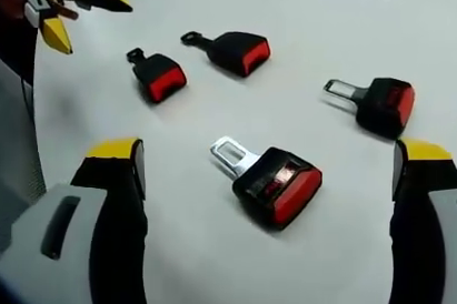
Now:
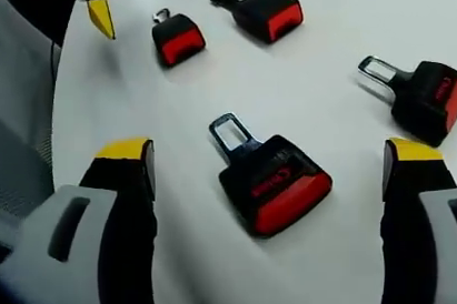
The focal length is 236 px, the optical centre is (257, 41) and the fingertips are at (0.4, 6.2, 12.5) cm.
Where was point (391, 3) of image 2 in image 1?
[344, 33]
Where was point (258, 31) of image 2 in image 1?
[233, 66]
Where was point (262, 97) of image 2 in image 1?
[247, 121]
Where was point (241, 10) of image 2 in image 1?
[215, 49]
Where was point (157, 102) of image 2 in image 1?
[151, 135]
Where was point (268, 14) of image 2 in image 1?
[242, 51]
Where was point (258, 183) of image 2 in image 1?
[266, 183]
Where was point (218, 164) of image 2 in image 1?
[224, 180]
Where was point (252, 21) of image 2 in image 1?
[228, 58]
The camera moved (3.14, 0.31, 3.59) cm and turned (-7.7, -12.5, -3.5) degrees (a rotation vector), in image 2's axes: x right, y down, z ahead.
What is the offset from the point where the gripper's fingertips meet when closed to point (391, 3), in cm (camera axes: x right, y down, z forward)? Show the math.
Same point in image 1: (344, 33)
Lens distortion: too large to triangulate
Depth by eye ≈ 26.0 cm
Right of the camera ≈ 16.9 cm
Down from the camera ≈ -4.7 cm
Offset = (right, down, depth) - fingertips = (16.9, -4.7, 26.0) - (0.4, 6.2, 12.5) = (16.5, -10.9, 13.5) cm
If I closed now, would that point be between the fingertips? no
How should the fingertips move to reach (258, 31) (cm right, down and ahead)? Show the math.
Same point in image 1: (233, 66)
Lens distortion: small
With the camera's turn undone = (233, 66) rotated by (7.7, 12.5, 3.5) degrees = (284, 34)
Parallax in x = 284 - 258 = 26 px
Pixels from centre = 284 - 257 = 27 px
Depth = (focal length * move right - pixels from centre * move ahead) / parallax = (236 * 3.14 - 27 * 3.59) / 26 = (741.04 - 96.93) / 26 = 644.11 / 26 = 24.8 cm
Right of the camera = (x - centre x) * depth / focal length = (258 - 257) * 24.8 / 236 = 0.1 cm
Down from the camera = (y - centre y) * depth / focal length = (31 - 41) * 24.8 / 236 = -1.1 cm
Offset = (right, down, depth) - fingertips = (0.1, -1.1, 24.8) - (0.4, 6.2, 12.5) = (-0.3, -7.3, 12.3) cm
If I closed now, would that point be between the fingertips? no
